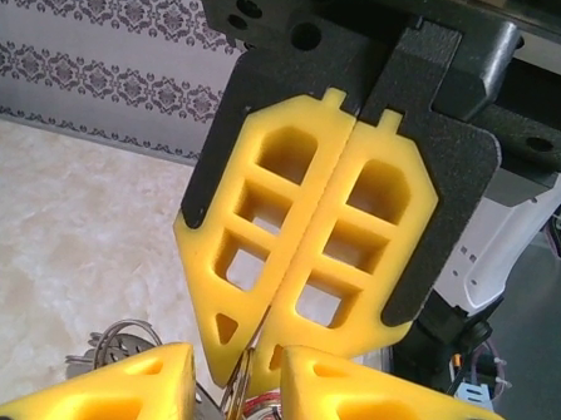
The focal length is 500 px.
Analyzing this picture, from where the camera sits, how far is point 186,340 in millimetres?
572

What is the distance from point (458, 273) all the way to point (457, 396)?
0.632 ft

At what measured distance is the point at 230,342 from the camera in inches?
4.08

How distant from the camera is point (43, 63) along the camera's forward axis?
2.555 feet

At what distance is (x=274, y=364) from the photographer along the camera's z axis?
0.105 meters

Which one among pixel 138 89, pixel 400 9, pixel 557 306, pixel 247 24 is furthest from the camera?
pixel 138 89

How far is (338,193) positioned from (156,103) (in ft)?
2.510

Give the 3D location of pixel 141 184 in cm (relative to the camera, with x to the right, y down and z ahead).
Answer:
(-21.3, -3.8, 73.8)

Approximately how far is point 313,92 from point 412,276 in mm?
40

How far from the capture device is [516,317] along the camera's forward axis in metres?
0.706

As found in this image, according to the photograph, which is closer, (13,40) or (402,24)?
(402,24)

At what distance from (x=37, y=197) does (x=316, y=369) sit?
2.259ft

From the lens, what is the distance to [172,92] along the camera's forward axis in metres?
0.789

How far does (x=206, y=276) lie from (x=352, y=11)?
6.2 cm

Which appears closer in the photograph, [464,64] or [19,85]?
[464,64]

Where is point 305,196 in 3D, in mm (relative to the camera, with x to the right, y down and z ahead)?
(5, -3, 97)

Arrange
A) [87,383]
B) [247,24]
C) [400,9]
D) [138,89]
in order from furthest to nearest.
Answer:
[138,89] > [247,24] > [400,9] > [87,383]

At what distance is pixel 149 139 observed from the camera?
33.85 inches

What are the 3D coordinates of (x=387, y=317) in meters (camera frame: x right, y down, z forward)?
(0.020, 0.021, 0.098)

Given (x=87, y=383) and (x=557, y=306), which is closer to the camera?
(x=87, y=383)

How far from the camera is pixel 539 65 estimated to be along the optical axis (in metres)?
0.108

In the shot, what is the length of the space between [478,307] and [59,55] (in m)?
0.704

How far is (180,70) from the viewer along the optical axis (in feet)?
2.501
